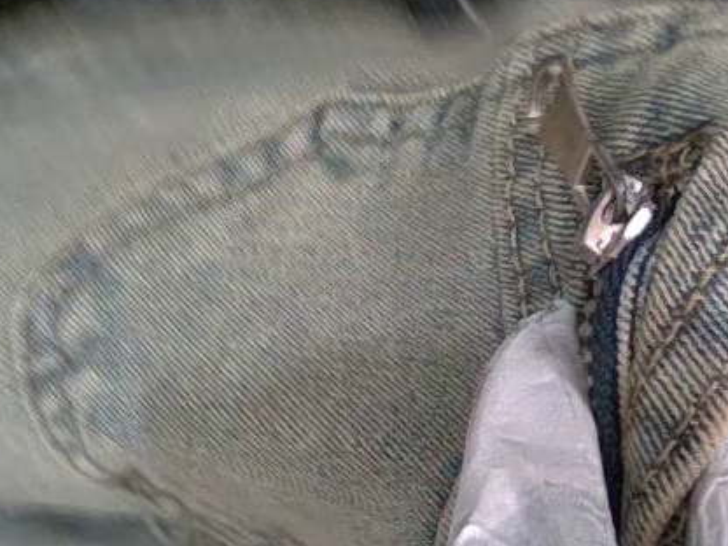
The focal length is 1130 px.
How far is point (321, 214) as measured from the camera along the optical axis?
0.158m

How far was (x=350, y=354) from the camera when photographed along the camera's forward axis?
153mm

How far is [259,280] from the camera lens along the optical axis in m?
0.161

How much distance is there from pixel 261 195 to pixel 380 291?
0.96 inches

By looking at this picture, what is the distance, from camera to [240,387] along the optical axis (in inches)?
6.35

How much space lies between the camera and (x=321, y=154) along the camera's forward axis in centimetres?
16.1

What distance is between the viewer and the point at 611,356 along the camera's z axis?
4.50 inches

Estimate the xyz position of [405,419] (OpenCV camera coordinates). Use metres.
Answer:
(0.006, 0.019, 0.148)

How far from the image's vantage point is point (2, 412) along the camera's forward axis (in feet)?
0.590

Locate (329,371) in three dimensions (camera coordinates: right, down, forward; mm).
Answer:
(-4, 13, 154)

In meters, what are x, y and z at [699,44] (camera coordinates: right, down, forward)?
(0.039, -0.027, 0.131)

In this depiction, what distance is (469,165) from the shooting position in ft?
0.471

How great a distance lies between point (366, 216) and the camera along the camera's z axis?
15.4 centimetres

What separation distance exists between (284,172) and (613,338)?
63 mm
